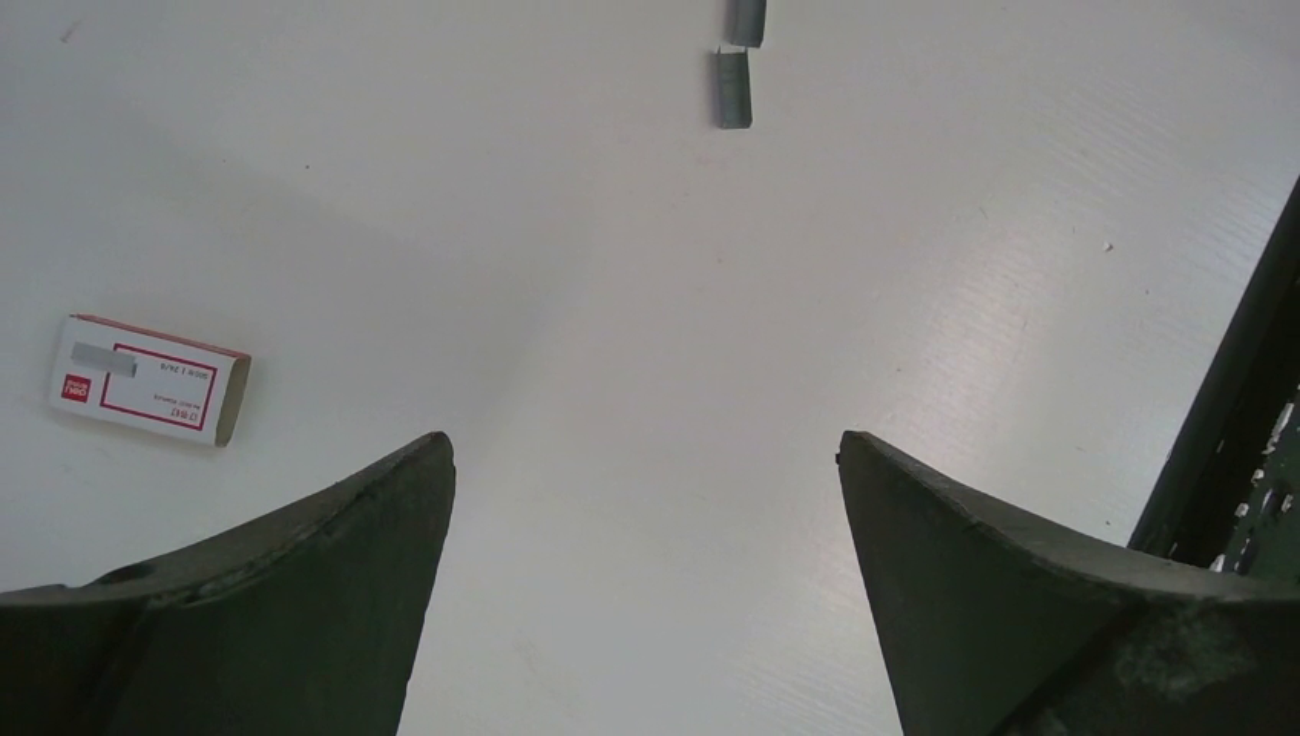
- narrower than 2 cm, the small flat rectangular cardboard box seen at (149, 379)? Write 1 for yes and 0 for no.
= 0
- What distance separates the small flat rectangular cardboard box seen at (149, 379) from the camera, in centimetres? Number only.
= 26.8
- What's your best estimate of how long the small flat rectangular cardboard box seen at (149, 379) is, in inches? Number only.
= 2.9
